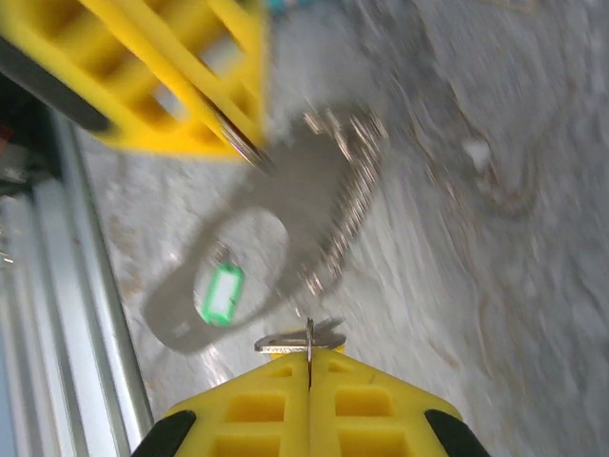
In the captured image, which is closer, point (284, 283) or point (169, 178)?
point (284, 283)

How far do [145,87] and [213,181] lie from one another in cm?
22.1

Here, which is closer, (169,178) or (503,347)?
(503,347)

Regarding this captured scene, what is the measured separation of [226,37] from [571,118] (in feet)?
0.939

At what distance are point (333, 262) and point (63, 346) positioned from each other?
0.706 ft

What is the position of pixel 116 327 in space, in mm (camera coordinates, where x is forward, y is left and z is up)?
(278, 143, -74)

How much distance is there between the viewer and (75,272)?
0.297 meters

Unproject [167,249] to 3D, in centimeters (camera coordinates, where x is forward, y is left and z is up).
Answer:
(28.9, 10.8, -1.6)

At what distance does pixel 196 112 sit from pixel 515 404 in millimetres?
245

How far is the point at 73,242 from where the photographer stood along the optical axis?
0.306 m

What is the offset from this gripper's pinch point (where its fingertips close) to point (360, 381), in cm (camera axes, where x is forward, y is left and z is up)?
(-2.0, -1.0, 0.5)

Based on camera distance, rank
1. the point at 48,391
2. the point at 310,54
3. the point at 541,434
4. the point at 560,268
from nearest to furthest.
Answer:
the point at 541,434
the point at 560,268
the point at 48,391
the point at 310,54

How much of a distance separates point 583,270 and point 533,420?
0.101 metres

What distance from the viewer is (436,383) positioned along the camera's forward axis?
234 mm

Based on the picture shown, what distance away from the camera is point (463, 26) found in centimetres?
31.1

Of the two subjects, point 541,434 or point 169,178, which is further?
point 169,178

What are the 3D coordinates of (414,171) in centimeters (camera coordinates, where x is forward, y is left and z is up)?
(27.9, -8.1, 4.3)

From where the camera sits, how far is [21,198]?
0.327 m

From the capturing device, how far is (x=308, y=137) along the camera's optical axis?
0.301m

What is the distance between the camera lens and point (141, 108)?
8.7cm

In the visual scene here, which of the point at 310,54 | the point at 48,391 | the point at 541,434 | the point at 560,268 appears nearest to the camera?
the point at 541,434

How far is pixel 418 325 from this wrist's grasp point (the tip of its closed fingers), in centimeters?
17.2

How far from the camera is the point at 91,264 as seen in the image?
0.976 feet

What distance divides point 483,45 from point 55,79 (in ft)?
1.063

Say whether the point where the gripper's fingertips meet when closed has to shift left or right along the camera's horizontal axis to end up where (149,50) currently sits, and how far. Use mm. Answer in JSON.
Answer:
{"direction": "left", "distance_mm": 34}

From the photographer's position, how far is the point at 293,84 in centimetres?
31.9

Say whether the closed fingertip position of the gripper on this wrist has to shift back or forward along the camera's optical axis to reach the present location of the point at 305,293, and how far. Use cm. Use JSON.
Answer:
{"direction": "forward", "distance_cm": 17.0}
